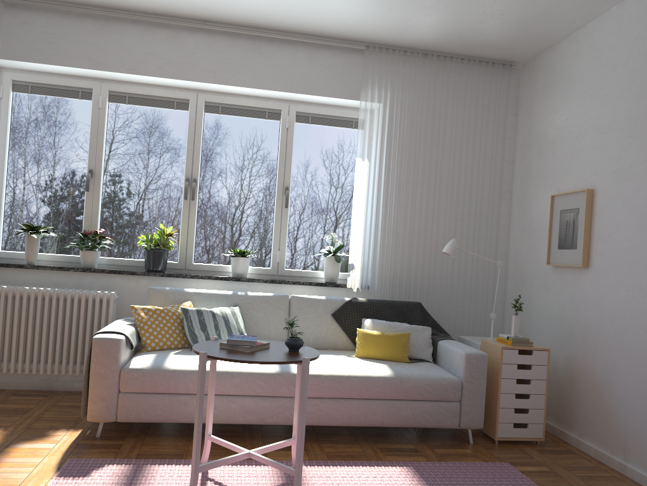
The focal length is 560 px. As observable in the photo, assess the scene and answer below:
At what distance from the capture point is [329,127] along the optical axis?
4884 mm

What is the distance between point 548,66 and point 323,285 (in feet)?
8.13

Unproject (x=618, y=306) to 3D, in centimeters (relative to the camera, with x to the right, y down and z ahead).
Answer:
(181, 39, 346)

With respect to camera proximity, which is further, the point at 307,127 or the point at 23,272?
the point at 307,127

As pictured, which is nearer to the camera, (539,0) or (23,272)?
(539,0)

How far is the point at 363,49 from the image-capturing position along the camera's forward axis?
182 inches

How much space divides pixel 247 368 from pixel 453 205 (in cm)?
230

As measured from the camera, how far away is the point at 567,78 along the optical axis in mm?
4197

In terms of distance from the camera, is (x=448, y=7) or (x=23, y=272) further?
(x=23, y=272)

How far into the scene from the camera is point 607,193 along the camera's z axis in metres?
3.64

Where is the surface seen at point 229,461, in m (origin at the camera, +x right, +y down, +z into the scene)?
(-0.44, 1.02, 2.62)

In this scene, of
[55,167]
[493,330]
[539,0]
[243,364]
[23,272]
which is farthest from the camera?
[493,330]

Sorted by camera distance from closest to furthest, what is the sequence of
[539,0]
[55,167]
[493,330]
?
[539,0], [55,167], [493,330]

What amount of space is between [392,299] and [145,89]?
264 centimetres

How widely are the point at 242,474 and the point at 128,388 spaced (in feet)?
2.90

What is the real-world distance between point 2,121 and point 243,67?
1.92 m

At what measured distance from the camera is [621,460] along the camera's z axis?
3.32 meters

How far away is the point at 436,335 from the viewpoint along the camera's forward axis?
13.9 feet

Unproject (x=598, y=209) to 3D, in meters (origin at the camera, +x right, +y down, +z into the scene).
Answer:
(1.81, -0.22, 3.72)

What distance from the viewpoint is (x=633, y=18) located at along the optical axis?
3528 mm

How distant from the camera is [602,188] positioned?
3.70 meters

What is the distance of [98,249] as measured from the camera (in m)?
4.56

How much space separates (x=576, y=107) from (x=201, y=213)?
2.99 metres
